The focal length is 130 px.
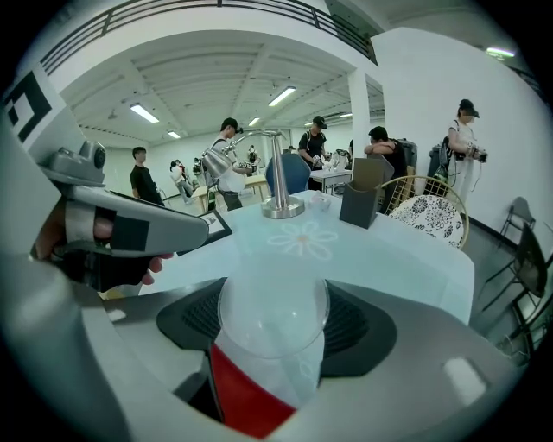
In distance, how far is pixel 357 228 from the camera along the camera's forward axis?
29.3 cm

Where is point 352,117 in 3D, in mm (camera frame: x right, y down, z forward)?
(1309, -1720, 1701)

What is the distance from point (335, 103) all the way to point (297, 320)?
5163 millimetres

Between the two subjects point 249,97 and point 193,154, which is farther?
point 193,154

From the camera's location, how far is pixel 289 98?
3027 mm

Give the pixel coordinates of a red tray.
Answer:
[235,395]

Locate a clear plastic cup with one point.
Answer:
[272, 321]

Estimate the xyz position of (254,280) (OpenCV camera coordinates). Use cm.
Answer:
(-3.5, 10.2, 20.4)

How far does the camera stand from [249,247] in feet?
0.933

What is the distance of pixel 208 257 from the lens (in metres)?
0.263

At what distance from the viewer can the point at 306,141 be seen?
1.865 meters

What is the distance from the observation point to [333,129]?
4.155m

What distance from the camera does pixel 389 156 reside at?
1.115m

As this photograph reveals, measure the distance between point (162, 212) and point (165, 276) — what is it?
0.824 ft

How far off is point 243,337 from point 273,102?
400.8cm

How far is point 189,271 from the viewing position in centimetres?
22.8

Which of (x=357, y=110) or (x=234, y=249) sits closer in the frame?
(x=234, y=249)

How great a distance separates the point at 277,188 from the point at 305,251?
23.0 centimetres

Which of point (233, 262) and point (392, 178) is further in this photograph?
point (392, 178)
